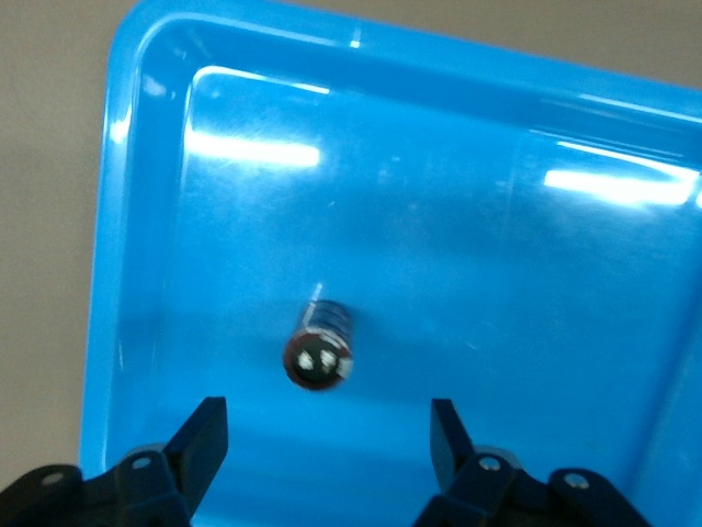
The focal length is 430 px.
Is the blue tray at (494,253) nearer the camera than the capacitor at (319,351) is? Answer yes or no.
No
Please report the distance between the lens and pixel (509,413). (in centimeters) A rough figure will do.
It's roughly 24 cm from the lens.
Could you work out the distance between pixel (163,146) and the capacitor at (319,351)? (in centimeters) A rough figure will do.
roughly 12 cm
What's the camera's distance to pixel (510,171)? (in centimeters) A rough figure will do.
It's roughly 22 cm from the lens.
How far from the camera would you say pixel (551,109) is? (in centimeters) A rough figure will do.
That's 19 cm.
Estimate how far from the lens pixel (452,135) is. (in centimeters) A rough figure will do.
It's roughly 21 cm from the lens.
